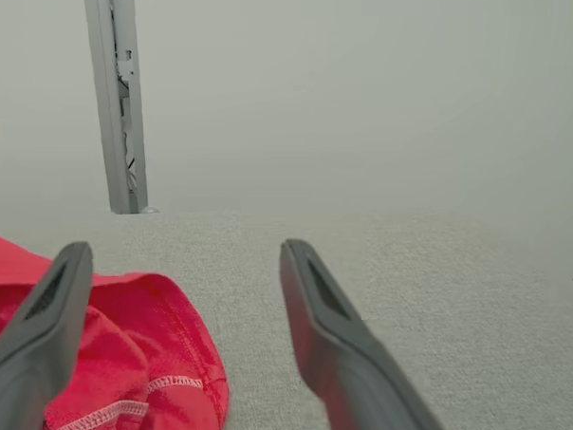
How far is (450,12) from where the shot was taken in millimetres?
758

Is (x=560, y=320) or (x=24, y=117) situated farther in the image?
(x=24, y=117)

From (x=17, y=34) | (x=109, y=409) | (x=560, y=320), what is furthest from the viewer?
(x=17, y=34)

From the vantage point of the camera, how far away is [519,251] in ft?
1.611

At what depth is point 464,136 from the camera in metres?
0.848

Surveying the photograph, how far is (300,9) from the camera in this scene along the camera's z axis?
70.9 cm

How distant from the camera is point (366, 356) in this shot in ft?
0.257

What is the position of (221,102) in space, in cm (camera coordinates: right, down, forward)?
(-10.3, -18.1, 74.1)

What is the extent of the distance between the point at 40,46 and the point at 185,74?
22.4 centimetres

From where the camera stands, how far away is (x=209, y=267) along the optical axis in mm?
384

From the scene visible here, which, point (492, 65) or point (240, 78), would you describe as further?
point (492, 65)

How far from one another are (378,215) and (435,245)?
7.3 cm

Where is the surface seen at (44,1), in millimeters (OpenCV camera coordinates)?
(-347, -313, 617)

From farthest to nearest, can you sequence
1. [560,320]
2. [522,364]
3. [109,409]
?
1. [560,320]
2. [522,364]
3. [109,409]

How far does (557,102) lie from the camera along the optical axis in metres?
0.853

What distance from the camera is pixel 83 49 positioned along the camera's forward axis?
0.656 metres

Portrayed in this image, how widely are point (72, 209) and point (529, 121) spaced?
772 millimetres

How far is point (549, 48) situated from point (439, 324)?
63.8 cm

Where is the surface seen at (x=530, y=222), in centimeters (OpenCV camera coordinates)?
(42.9, 1.3, 94.8)

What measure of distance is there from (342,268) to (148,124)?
463mm

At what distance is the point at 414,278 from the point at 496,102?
1.764 feet

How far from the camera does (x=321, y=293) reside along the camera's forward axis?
0.094m
